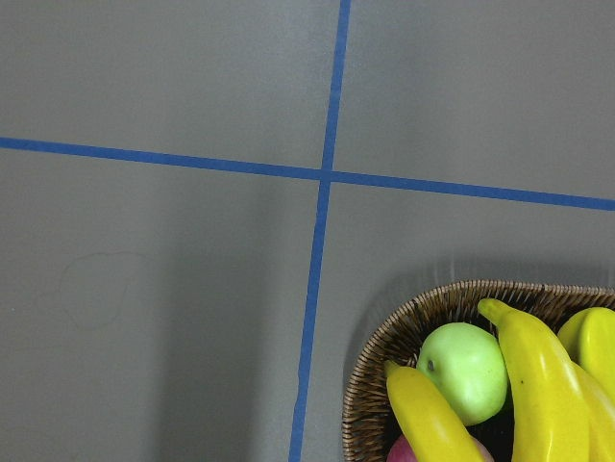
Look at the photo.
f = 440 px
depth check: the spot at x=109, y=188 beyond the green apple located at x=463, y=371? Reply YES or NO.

YES.

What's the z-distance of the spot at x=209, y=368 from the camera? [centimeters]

39.5 cm.

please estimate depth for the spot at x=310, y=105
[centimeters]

41.7 cm.

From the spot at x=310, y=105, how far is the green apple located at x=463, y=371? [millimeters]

263 mm.

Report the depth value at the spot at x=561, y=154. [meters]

0.408 m.

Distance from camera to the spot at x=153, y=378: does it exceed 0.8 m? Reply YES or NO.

NO.

